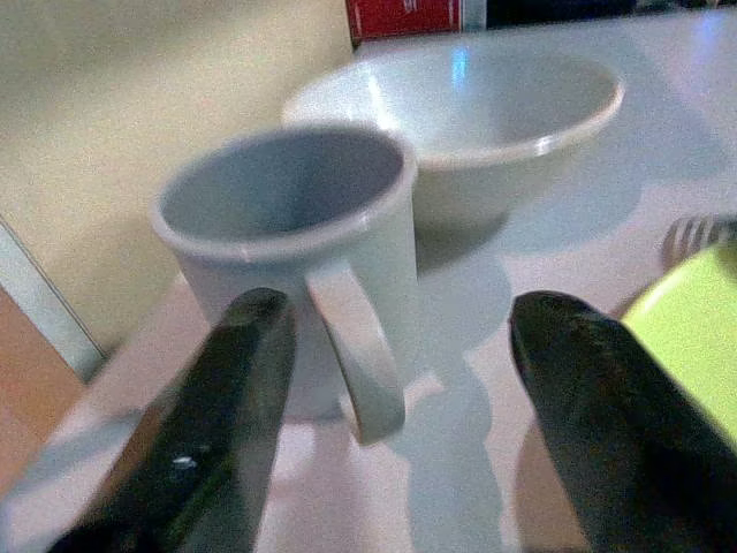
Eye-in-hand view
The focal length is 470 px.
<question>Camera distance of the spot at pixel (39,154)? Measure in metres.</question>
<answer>0.198 metres.</answer>
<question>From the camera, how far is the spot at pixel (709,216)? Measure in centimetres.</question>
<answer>20.1 centimetres.</answer>
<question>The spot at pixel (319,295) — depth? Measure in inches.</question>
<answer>4.5 inches.</answer>
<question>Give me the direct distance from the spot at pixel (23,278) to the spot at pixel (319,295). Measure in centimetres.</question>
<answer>15.7 centimetres.</answer>
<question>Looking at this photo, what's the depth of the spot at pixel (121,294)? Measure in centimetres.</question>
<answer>24.2 centimetres.</answer>
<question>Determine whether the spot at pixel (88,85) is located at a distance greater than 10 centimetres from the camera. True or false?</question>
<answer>True.</answer>
